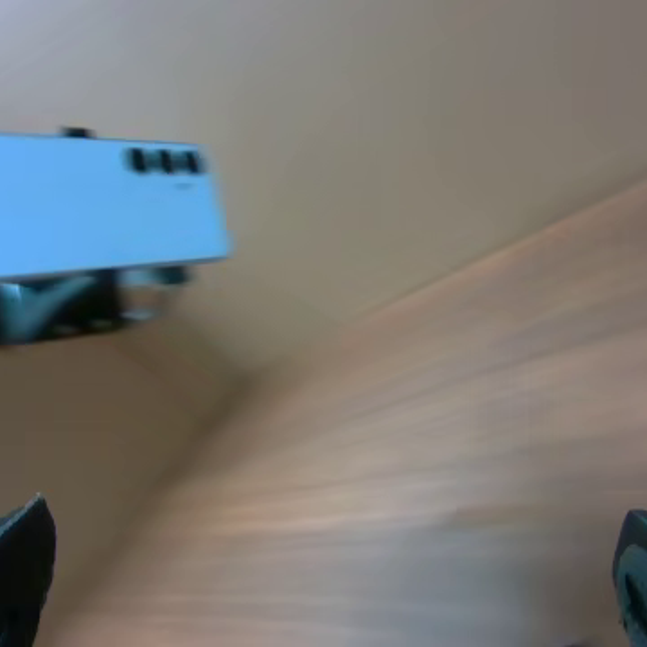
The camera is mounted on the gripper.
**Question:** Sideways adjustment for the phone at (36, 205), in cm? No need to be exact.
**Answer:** left by 14

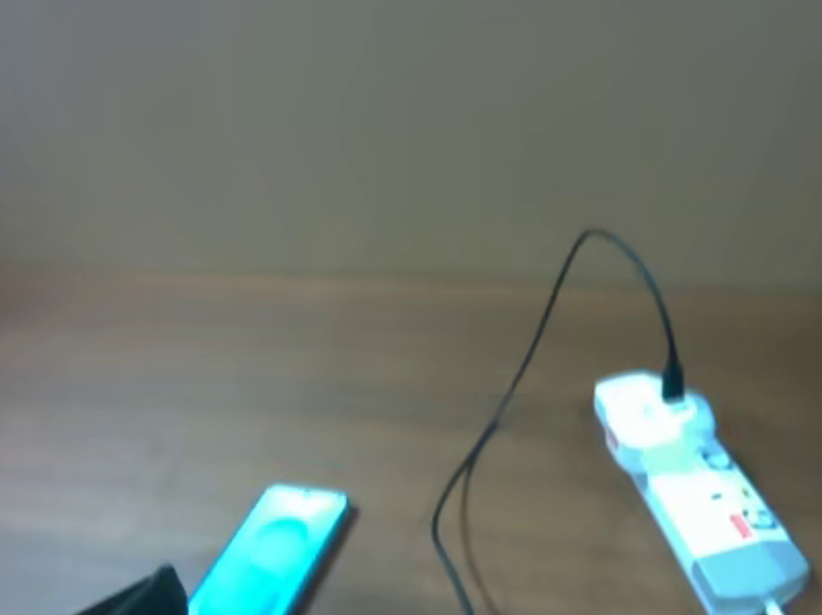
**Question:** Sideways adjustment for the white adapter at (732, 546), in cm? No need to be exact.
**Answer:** right by 13

